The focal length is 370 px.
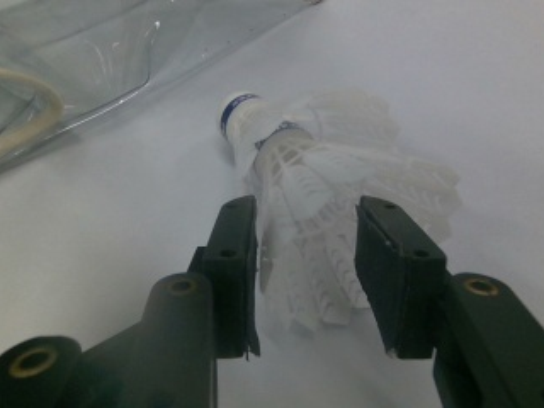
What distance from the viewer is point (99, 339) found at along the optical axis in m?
0.13

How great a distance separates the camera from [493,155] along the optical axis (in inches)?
6.14

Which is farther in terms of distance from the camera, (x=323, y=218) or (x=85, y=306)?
(x=85, y=306)

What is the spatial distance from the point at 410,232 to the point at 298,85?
0.468 ft

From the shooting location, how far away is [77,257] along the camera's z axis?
6.11 inches

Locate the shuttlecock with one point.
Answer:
(315, 196)

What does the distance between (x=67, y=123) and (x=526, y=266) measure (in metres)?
0.23

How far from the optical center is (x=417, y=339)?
0.07 metres

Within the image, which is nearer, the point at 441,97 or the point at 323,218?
the point at 323,218

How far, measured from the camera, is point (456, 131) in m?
0.17

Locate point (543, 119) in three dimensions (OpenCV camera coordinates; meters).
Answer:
(0.122, -0.038, 0.163)

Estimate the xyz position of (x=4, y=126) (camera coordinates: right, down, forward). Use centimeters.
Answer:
(-15.0, -4.3, 20.6)

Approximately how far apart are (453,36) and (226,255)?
0.20 m

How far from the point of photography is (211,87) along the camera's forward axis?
210 mm

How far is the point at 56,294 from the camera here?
14.6 centimetres

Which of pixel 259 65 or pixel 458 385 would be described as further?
pixel 259 65

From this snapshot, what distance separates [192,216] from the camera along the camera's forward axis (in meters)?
0.16

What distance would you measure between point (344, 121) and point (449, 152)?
0.169 ft
